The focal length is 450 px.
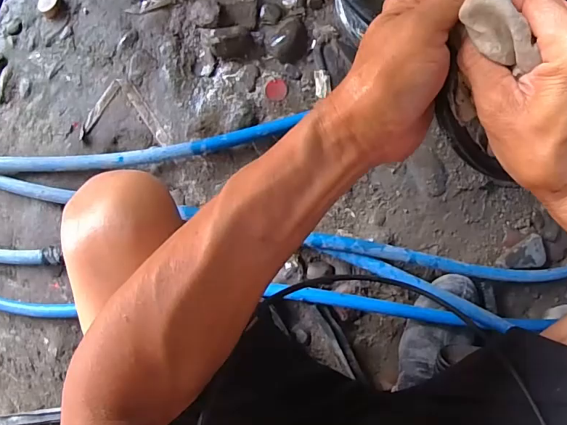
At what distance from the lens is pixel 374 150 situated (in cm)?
22.9

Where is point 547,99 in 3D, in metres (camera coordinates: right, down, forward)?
(0.118, -0.052, 0.172)

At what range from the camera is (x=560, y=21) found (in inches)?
6.42

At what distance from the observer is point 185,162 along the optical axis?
0.56 m

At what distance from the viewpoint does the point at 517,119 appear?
0.615ft

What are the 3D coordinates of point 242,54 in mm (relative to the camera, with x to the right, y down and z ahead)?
(-62, -198, 556)

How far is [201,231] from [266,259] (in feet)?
0.12

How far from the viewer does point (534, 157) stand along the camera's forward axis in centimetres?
18.6

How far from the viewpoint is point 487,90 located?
0.20 m

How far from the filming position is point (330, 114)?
21.9 cm

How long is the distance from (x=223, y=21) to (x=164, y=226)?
1.190 ft

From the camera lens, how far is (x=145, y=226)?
0.27 meters

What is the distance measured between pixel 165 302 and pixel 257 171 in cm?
8.3

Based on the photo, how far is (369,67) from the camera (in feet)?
0.68

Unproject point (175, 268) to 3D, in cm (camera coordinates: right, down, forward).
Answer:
(-5.7, 2.9, 22.6)

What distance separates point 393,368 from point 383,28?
1.671 feet
